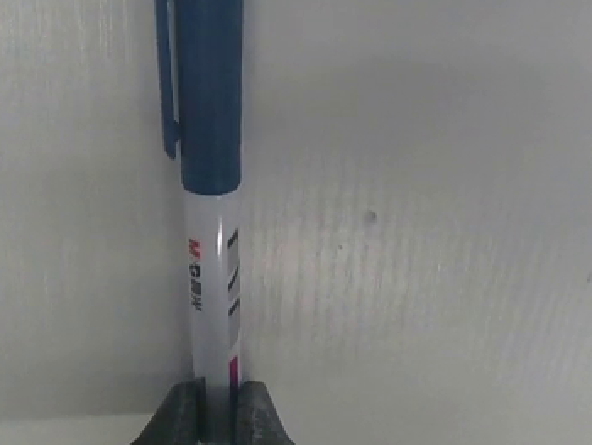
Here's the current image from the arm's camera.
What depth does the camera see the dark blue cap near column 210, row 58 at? 111 mm
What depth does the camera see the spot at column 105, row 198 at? 125 mm
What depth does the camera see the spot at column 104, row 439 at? 144 mm
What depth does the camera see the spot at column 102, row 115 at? 120 mm
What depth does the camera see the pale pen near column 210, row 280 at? 128 mm
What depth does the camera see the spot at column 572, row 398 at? 175 mm
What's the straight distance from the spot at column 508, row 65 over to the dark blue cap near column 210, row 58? 62 mm
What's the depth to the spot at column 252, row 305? 142 mm
